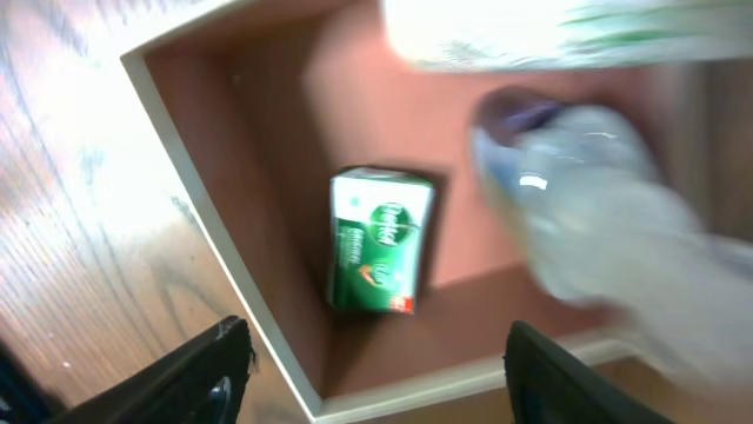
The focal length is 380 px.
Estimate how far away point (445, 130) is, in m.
0.231
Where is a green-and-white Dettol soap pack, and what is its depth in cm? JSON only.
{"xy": [382, 198], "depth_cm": 21.7}
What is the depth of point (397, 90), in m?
0.223
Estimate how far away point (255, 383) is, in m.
0.305
